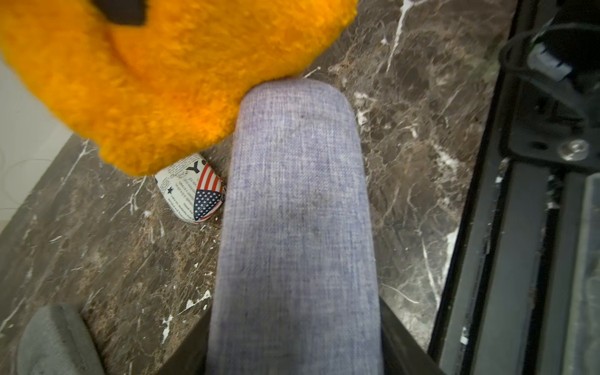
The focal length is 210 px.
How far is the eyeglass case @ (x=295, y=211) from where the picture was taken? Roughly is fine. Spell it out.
eight centimetres

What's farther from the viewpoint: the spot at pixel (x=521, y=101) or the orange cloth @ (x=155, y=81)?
the spot at pixel (x=521, y=101)

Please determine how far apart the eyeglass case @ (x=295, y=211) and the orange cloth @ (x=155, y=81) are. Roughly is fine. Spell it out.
seven centimetres

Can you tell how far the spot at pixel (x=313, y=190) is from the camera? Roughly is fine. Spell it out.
eight centimetres

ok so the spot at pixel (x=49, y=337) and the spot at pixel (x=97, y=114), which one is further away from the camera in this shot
the spot at pixel (x=49, y=337)

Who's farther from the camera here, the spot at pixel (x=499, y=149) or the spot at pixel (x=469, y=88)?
the spot at pixel (x=469, y=88)

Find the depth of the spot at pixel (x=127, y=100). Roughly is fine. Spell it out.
eight centimetres

